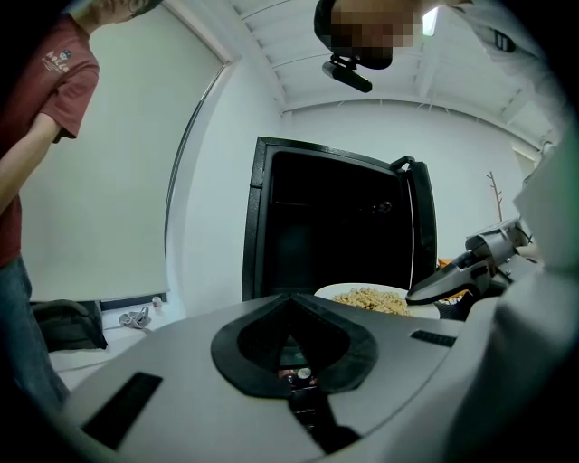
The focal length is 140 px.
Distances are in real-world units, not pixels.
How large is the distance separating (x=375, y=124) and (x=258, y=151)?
1.860m

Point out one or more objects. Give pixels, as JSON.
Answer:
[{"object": "plate", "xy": [327, 291]}, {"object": "fridge", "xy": [335, 227]}]

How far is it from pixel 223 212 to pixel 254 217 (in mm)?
712

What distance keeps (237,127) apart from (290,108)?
3.979 ft

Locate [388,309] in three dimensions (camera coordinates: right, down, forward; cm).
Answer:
(11.1, 9.0, 12.1)

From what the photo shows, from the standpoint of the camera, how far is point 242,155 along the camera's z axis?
3.093 ft

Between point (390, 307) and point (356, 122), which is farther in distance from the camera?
point (356, 122)

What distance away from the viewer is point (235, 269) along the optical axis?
91.5 centimetres

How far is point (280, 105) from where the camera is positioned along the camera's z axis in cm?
148.7

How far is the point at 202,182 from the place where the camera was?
661 mm

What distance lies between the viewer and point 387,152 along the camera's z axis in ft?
3.872

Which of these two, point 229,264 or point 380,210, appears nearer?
point 380,210

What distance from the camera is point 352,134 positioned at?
51.79 inches

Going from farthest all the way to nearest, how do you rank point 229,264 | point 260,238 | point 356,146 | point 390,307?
point 356,146 → point 229,264 → point 260,238 → point 390,307

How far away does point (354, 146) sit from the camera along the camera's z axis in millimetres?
1301

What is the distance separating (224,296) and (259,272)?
802 millimetres

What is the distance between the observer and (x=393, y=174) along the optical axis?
0.869ft

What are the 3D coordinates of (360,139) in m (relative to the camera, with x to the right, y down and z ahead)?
(0.800, -1.025, 1.283)
